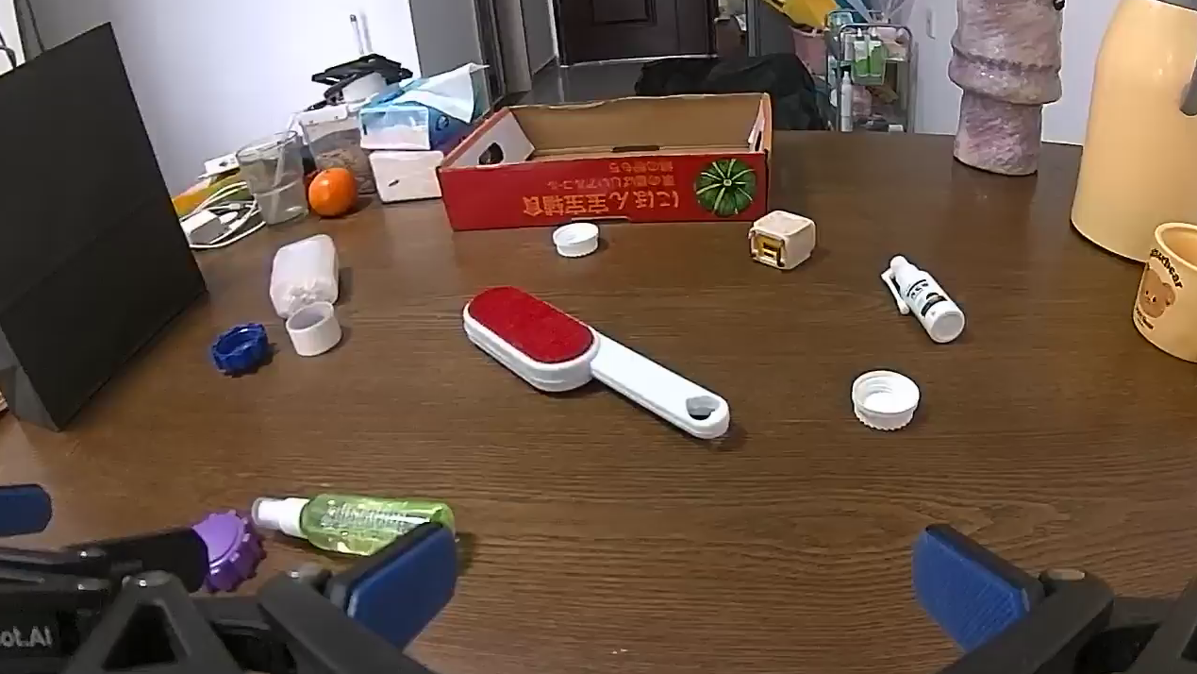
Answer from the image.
(1) Seen from the camera, is the motion left or right when the hand shifts sideways from where the green bottle at pixel x=336, y=523 is to where the red-and-white lint brush at pixel x=556, y=352 is?
Solution: right
(2) At a constant speed, which of the small white spray bottle at pixel x=918, y=293 or the green bottle at pixel x=336, y=523 would the camera reach sooner if heading straight for it?
Solution: the green bottle
(3) To bring the white cap at pixel x=886, y=399 toward the green bottle at pixel x=336, y=523, should the gripper drag it leftward in the image?
Solution: yes
(4) In pixel coordinates with the origin at the top-left and y increasing downward, which has the larger y value: the small white spray bottle at pixel x=918, y=293 or the green bottle at pixel x=336, y=523?
Solution: the green bottle
(5) To widen the gap between the red-and-white lint brush at pixel x=556, y=352 and the small white spray bottle at pixel x=918, y=293 by nudging only the small white spray bottle at pixel x=918, y=293, which side of the small white spray bottle at pixel x=918, y=293 do you touch, left or right, in the camera's view?
Solution: left
